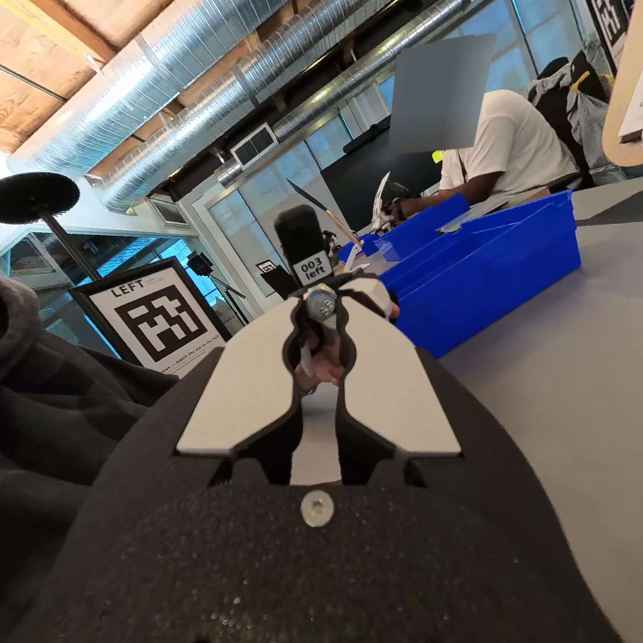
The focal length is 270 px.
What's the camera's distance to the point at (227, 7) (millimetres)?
The camera is 2030mm from the point at (227, 7).
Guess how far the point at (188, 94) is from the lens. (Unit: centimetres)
318.5cm or so.
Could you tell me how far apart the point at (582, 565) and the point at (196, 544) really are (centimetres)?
My estimate is 19.6cm.
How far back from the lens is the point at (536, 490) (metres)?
It's 0.056m away.
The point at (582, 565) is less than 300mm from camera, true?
yes
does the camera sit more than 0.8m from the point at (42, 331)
no
